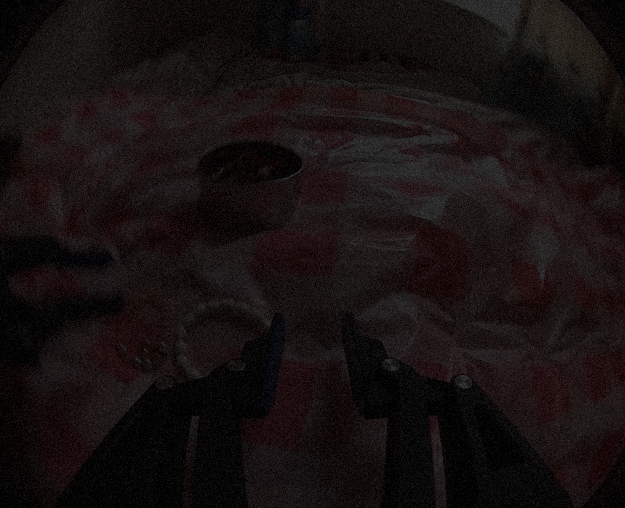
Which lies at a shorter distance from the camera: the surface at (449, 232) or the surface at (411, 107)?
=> surface at (449, 232)
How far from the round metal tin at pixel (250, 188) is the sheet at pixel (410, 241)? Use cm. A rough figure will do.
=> 12
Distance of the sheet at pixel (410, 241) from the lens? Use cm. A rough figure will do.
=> 17
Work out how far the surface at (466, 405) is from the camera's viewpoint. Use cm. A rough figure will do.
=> 5
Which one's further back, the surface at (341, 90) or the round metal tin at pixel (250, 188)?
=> surface at (341, 90)
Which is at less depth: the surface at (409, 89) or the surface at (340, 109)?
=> surface at (340, 109)
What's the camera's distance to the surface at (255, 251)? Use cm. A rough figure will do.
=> 17
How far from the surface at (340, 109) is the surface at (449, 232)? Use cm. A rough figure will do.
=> 33
